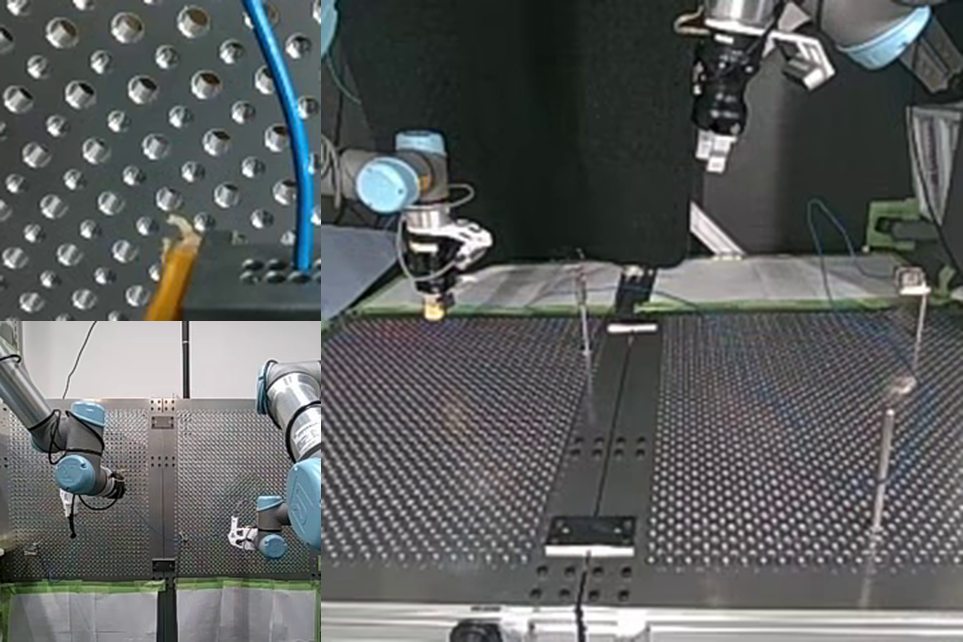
Please tell me the depth of point x=51, y=289 as seen from the camera.
approx. 11 inches
In the actual world, point x=82, y=233 is how far from point x=39, y=264?
approx. 1 inch
Which is nearer to the camera, would you say: point x=39, y=264 or point x=112, y=18?
point x=112, y=18
Depth reading at point x=82, y=233?
approx. 11 inches
What distance separates point x=13, y=124 from the camera?
approx. 10 inches
What's the depth of point x=99, y=190 in this frame?
approx. 10 inches
Give me the depth of point x=238, y=94.
approx. 9 inches
